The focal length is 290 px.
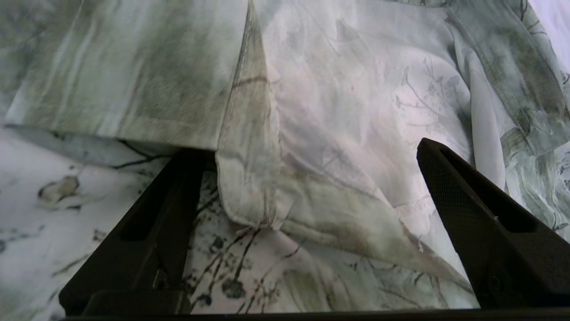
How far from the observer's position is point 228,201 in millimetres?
91

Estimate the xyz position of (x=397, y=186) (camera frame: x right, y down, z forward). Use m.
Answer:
(0.050, 0.010, 0.130)

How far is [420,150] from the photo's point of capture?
13.0cm

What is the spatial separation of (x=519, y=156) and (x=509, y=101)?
0.035 metres

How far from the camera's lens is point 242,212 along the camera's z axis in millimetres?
93

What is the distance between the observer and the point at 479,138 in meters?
0.166

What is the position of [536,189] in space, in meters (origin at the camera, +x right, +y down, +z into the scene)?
(0.164, 0.016, 0.189)

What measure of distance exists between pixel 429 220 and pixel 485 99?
9.2cm

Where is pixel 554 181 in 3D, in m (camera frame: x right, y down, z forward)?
(0.186, 0.011, 0.201)

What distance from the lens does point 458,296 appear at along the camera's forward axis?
0.128 metres

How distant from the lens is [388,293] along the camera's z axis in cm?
11.4

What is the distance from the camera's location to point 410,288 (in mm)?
118

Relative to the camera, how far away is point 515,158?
17.7 cm

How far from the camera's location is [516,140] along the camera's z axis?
0.591 ft
